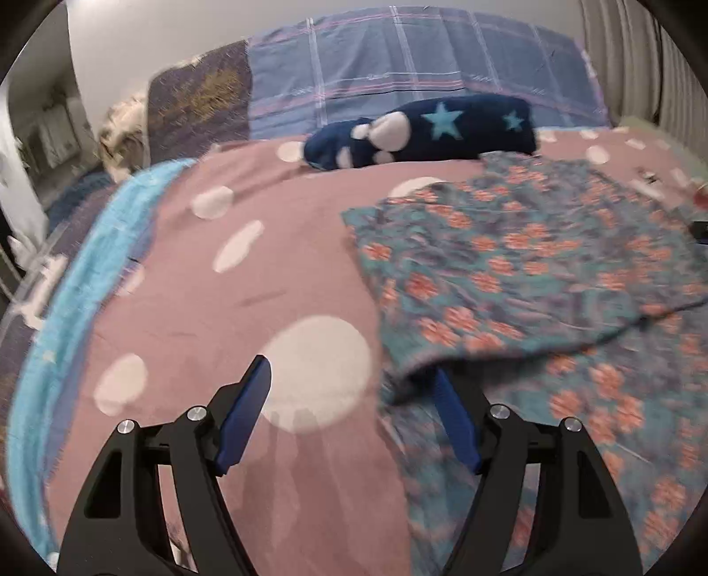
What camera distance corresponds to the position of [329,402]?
5.06 inches

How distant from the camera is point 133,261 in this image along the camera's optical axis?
30.4 cm

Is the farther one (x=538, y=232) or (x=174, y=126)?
(x=174, y=126)

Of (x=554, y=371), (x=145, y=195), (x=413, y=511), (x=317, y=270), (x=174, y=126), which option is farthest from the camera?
(x=174, y=126)

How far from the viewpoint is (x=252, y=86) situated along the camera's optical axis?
27.75 inches

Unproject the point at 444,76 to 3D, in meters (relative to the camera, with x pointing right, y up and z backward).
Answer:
(0.302, 0.686, -0.645)

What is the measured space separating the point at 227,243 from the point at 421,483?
29.6 cm

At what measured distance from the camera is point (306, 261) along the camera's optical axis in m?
0.21

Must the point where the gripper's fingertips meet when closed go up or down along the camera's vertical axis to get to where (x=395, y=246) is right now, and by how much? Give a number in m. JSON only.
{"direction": "up", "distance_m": 0.065}

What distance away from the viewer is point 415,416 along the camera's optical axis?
0.11 m

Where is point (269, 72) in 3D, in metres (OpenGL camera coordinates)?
(-0.282, 0.747, -0.689)

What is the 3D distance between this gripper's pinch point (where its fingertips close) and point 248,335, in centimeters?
7.9

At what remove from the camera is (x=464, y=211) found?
0.694 ft

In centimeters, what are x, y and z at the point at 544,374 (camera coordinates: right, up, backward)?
(9.9, -4.4, -10.9)

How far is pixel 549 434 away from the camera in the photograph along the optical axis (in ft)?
0.20

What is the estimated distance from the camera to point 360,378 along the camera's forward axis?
13.5 cm

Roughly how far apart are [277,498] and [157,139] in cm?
115.8

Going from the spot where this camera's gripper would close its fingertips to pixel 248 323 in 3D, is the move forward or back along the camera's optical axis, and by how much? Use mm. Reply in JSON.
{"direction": "forward", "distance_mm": 47}

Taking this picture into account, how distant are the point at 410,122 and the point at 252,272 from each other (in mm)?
283

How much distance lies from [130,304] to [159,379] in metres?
0.14

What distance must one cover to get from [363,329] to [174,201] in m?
0.42

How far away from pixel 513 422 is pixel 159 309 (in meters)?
0.30

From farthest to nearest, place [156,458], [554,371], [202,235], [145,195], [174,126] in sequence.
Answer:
[174,126] → [145,195] → [202,235] → [554,371] → [156,458]

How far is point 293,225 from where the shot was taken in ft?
0.83

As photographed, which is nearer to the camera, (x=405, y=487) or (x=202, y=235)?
(x=405, y=487)

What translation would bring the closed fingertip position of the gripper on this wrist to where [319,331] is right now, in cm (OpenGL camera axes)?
(-1.9, 0.9, -3.1)

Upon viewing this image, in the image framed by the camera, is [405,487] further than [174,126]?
No
